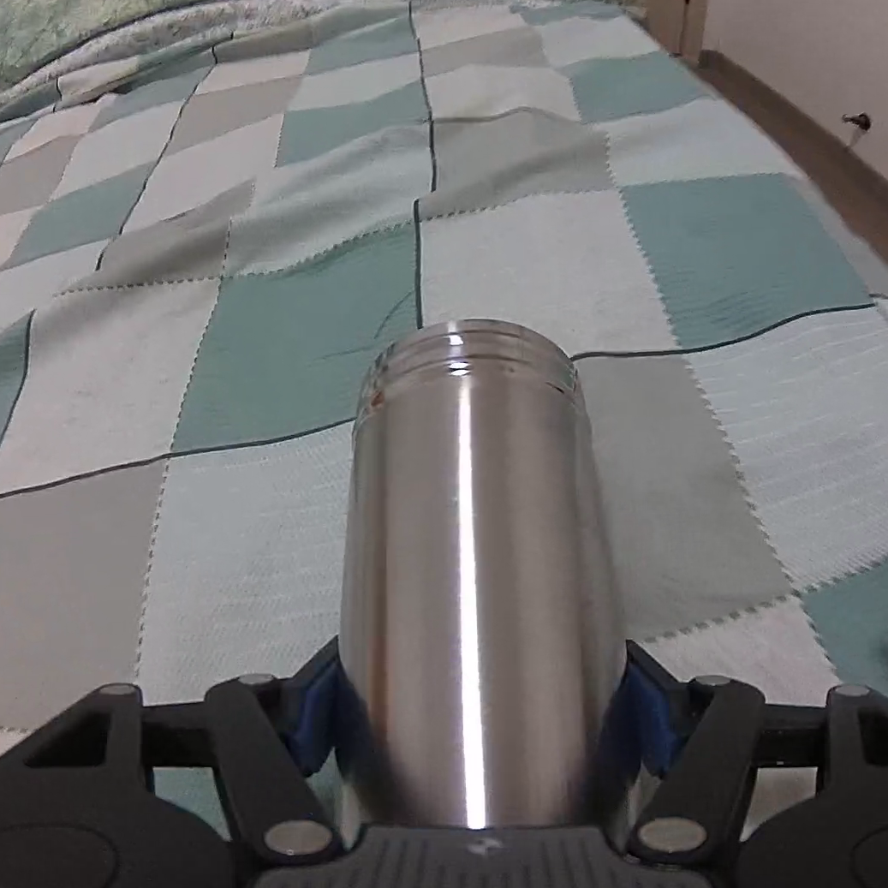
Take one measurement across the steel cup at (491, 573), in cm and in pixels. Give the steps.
Physical span ~ 5.6 cm
Opposite edges: (342, 573), (615, 573)
Span in pixels = 615 - 342 = 273 px
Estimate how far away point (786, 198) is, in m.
0.279
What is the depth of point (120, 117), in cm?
42.3
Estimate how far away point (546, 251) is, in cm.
26.3
